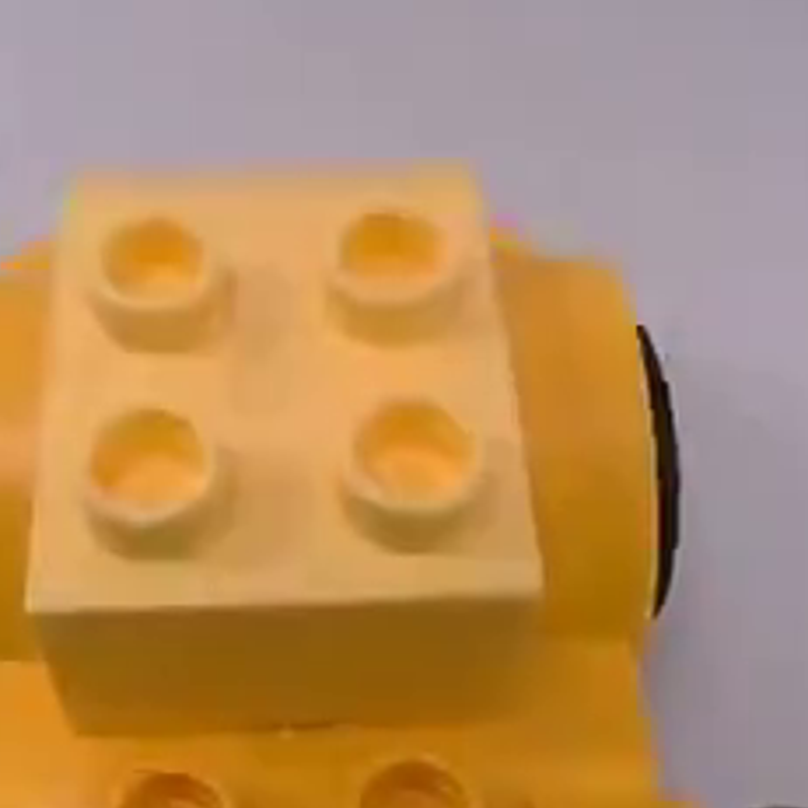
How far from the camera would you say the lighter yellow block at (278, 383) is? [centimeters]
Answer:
8.7 cm.
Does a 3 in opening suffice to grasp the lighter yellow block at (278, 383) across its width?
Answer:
Yes.
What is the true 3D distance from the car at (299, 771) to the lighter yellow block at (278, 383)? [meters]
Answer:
0.024 m.
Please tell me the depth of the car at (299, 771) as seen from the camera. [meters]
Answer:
0.086 m.
